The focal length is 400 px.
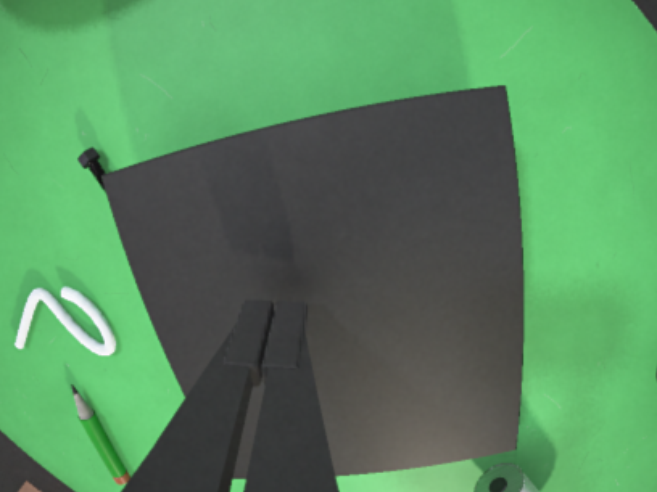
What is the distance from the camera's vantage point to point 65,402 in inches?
8.79

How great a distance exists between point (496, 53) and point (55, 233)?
0.740ft

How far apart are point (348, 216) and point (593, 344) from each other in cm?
15.4

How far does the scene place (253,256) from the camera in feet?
0.413

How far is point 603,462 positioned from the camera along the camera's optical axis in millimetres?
202

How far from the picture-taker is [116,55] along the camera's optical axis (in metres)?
0.148

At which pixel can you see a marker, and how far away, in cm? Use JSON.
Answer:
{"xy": [100, 439], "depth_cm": 21.7}

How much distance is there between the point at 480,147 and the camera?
0.356 ft

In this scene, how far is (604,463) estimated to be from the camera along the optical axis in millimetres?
203

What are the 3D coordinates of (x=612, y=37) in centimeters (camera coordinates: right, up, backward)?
(12.1, 9.0, -12.6)

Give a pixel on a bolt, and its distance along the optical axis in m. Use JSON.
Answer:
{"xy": [94, 164], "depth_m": 0.159}

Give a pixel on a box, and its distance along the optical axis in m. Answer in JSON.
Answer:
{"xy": [364, 262], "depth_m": 0.123}

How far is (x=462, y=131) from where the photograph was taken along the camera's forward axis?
4.24 inches

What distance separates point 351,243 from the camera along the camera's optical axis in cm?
12.2

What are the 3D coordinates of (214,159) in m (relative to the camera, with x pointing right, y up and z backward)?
(-0.034, 0.026, -0.117)
